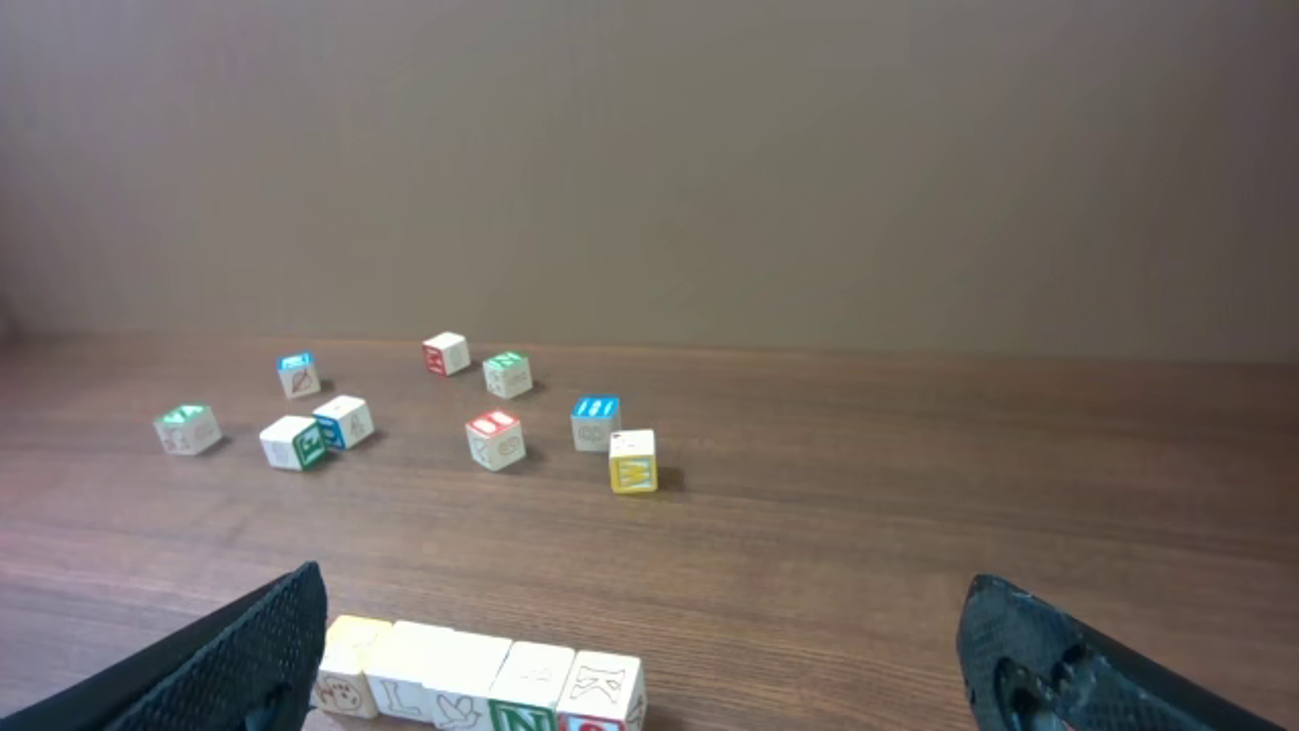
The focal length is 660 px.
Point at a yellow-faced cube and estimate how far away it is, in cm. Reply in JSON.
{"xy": [634, 468], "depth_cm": 42.7}
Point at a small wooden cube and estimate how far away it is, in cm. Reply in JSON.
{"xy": [187, 427], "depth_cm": 52.0}
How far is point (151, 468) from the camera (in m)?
0.51
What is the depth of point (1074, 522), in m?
0.37
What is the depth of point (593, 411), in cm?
47.7
